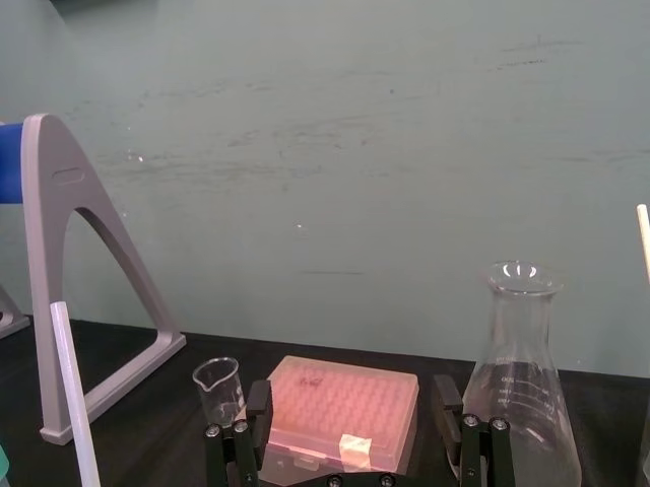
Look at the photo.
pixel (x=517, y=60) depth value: 20 inches.
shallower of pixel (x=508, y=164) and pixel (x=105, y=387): Pixel (x=105, y=387).
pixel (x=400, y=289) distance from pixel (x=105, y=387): 18 inches.
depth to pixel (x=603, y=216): 21 inches.
